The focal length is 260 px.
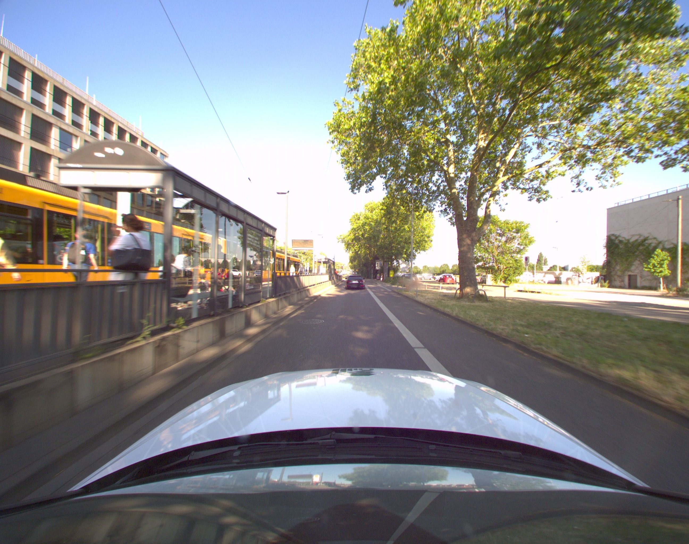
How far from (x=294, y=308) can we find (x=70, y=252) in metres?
6.32

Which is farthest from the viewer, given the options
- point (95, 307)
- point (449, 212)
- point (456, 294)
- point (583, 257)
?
point (583, 257)

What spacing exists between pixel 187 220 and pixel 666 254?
5446cm

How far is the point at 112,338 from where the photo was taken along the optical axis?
3.12 m

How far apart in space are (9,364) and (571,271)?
6254 centimetres

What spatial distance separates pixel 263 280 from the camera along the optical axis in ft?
27.2

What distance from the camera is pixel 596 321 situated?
7233 mm

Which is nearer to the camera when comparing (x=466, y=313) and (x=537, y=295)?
(x=466, y=313)

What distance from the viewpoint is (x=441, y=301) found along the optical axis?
490 inches

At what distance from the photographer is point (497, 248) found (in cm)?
3478

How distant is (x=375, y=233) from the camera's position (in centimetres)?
3739

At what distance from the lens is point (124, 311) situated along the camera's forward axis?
3295mm

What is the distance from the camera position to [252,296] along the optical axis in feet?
24.5

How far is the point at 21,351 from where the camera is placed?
228cm

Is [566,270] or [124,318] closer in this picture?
[124,318]

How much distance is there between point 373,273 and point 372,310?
187ft

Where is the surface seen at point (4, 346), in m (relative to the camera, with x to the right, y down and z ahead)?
(-2.88, 0.63, 2.16)

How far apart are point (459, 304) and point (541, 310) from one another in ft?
9.25

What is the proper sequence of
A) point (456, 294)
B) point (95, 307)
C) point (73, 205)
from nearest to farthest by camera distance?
point (95, 307) < point (73, 205) < point (456, 294)

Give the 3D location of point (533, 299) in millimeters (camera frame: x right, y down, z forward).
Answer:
(10444, 1621, 14581)

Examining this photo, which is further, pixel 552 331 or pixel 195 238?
pixel 552 331

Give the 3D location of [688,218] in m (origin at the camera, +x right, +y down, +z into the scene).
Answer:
(47.64, -7.26, 36.18)

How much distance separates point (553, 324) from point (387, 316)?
4559 mm
